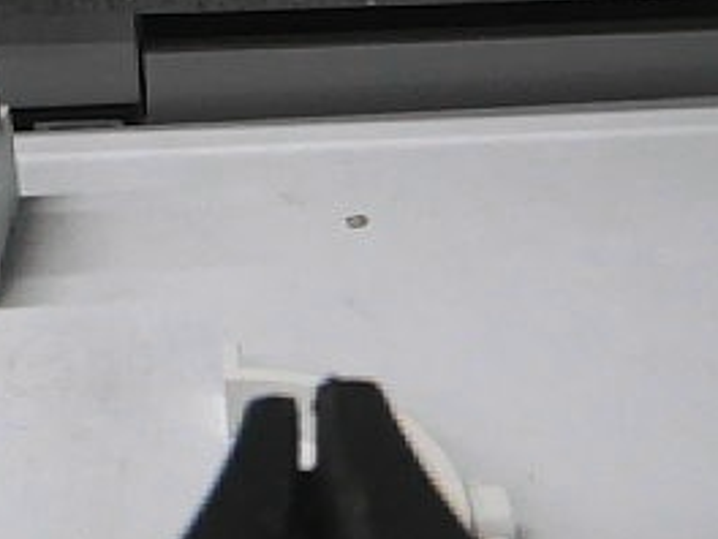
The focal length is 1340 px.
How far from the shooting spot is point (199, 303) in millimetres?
471

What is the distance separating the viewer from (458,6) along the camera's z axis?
60.4 cm

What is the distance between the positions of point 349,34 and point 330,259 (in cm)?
13.8

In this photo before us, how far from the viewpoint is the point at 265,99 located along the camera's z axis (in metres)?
0.60

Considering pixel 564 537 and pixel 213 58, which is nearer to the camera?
pixel 564 537

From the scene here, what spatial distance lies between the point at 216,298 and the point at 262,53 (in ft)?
0.50

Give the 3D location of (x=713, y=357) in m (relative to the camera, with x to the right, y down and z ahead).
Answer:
(0.115, 0.028, 0.448)

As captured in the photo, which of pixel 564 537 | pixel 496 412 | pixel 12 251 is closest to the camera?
pixel 564 537

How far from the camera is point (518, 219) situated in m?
0.52

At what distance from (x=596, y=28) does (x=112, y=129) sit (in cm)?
22.1

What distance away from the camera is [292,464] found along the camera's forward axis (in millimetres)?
101

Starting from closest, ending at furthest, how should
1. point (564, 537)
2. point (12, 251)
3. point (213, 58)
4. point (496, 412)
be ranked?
1. point (564, 537)
2. point (496, 412)
3. point (12, 251)
4. point (213, 58)

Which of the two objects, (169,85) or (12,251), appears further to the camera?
(169,85)

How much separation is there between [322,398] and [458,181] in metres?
0.44

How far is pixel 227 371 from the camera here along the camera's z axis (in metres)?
0.41

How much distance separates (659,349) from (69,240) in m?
0.22

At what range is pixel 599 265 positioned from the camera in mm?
496

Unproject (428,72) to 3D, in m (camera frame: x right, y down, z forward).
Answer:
(0.031, -0.089, 0.598)

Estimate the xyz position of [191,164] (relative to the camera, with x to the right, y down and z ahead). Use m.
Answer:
(-0.070, -0.044, 0.557)

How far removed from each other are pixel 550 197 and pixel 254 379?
18.3cm

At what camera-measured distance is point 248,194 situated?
0.54m

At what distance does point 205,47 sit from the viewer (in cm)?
58.1
